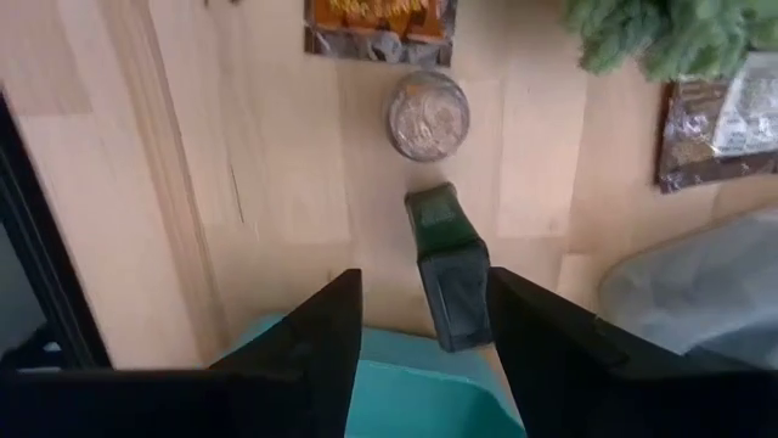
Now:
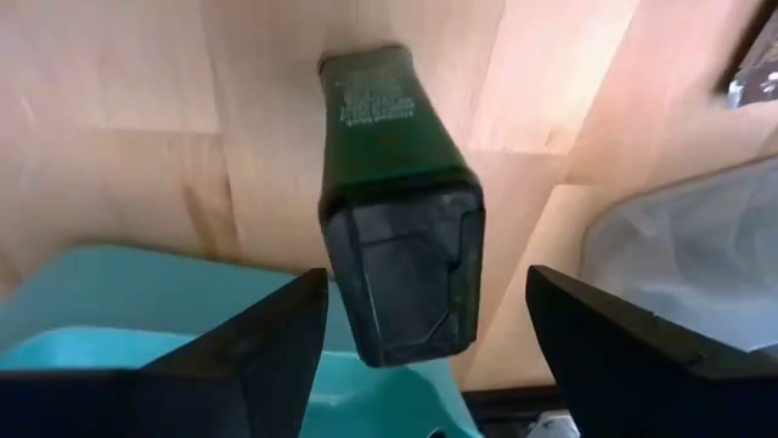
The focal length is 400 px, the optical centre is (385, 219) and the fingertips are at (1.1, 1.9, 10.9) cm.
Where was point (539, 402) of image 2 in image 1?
out of view
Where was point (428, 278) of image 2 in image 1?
[469, 293]
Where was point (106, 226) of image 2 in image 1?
[281, 300]
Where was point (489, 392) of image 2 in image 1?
out of view
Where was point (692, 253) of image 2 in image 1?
[670, 294]
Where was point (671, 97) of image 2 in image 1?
[626, 191]
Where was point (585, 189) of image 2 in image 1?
[588, 257]
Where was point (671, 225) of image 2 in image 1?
[654, 276]
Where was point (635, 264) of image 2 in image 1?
[634, 305]
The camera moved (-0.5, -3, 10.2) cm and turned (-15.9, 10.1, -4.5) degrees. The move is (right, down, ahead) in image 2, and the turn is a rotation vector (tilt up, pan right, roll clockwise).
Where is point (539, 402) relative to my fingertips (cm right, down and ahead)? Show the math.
In image 1: out of view, so can't triangulate
Depth ≈ 30.3 cm
Right of the camera = (x − centre x) × depth ÷ focal length = (539 − 385) × 30.3 ÷ 400 = 11.7 cm
Down from the camera = (y − centre y) × depth ÷ focal length = (402 − 219) × 30.3 ÷ 400 = 13.9 cm
Offset = (right, down, depth) − fingertips = (11.7, 13.9, 30.3) − (1.1, 1.9, 10.9) = (10.6, 12.0, 19.4) cm
Is that point where the fingertips would close? no
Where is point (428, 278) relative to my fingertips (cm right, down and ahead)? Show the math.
In image 1: (469, 293)
Lens distortion: small
Corrected for the turn = (469, 293) rotated by (15.9, -10.1, 4.5) degrees = (395, 184)
Parallax in y = 184 − 278 = -94 px
Pixels from centre = 184 − 219 = -35 px
Depth = (focal length × move down − pixels from centre × move ahead) ÷ parallax = (400 × (-3) − (-35) × 10.2) ÷ (-94) = (-1200 − (-357)) ÷ (-94) = -843 ÷ (-94) = 9.0 cm
Right of the camera = (x − centre x) × depth ÷ focal length = (428 − 385) × 9.0 ÷ 400 = 1.0 cm
Down from the camera = (y − centre y) × depth ÷ focal length = (278 − 219) × 9.0 ÷ 400 = 1.3 cm
Offset = (right, down, depth) − fingertips = (1.0, 1.3, 9.0) − (1.1, 1.9, 10.9) = (-0.1, -0.6, -1.9) cm
Is that point where the fingertips would close? maybe
